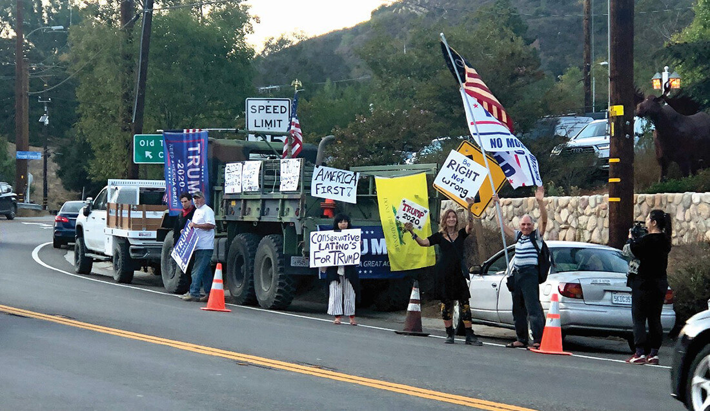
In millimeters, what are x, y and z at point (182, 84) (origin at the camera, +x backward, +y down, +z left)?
(-42062, -4818, 6855)

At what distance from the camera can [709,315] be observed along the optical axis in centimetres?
787

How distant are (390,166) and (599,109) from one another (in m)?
31.5

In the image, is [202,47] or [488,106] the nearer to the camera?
[488,106]

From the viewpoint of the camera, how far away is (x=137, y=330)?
1316 centimetres

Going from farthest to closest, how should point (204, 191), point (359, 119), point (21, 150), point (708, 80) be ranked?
point (21, 150) → point (359, 119) → point (708, 80) → point (204, 191)

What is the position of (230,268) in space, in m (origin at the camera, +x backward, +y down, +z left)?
(-18.58, 1.11, 2.19)

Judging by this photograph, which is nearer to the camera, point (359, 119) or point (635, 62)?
point (359, 119)

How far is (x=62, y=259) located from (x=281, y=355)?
18533mm

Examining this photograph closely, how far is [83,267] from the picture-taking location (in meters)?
24.4

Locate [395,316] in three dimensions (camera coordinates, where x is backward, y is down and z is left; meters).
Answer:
(-17.44, 1.83, -0.66)

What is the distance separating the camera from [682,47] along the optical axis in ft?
80.2

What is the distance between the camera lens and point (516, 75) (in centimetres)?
2961

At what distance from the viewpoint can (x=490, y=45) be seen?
38.8 meters

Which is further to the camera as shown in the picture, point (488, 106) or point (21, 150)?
point (21, 150)

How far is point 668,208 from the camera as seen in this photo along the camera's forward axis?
758 inches

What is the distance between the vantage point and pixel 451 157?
14820 mm

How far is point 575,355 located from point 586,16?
104ft

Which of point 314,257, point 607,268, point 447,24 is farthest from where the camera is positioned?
point 447,24

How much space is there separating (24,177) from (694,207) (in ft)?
141

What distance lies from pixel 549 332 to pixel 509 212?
10388 millimetres

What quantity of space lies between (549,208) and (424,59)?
111 feet

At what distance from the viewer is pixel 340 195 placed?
1681 centimetres
